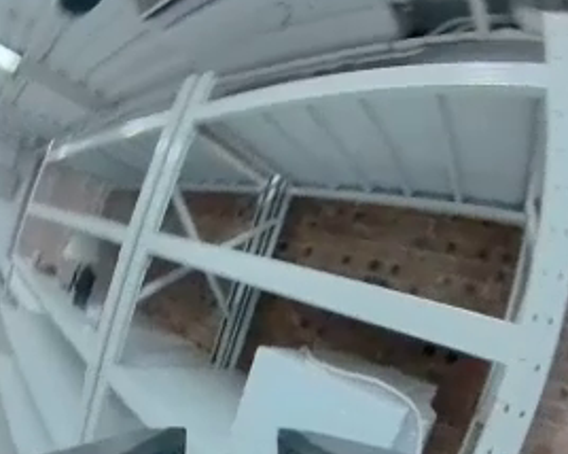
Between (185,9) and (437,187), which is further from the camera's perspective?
(185,9)

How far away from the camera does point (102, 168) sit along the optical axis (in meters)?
2.195

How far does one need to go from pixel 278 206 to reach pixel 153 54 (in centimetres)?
198.6

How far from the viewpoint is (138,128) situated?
1.216m

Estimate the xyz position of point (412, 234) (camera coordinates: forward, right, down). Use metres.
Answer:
(1.188, 0.479, 0.020)

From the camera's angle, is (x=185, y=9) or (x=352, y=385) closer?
(x=352, y=385)

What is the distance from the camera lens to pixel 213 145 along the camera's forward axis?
1255 mm

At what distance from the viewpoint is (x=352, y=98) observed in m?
0.692

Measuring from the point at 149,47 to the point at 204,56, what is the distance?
0.881 metres

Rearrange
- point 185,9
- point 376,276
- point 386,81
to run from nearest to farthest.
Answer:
point 386,81
point 376,276
point 185,9

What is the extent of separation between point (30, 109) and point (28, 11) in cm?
300.6

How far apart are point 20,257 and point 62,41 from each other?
204.5cm

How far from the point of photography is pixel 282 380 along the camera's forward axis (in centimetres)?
55.3

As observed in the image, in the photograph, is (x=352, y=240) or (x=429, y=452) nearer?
(x=429, y=452)

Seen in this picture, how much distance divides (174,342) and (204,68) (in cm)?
170.9

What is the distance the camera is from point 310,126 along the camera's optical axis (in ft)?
3.070

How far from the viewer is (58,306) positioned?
1.251 meters

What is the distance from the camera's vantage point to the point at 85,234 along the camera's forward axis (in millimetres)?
1676

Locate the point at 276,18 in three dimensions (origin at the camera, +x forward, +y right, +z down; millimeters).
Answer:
(1438, -7, -1000)

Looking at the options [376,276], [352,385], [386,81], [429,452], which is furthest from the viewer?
[376,276]

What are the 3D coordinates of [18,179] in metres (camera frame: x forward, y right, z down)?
(5.217, -5.345, -1.176)

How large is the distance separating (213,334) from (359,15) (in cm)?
162.2

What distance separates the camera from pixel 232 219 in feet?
5.667
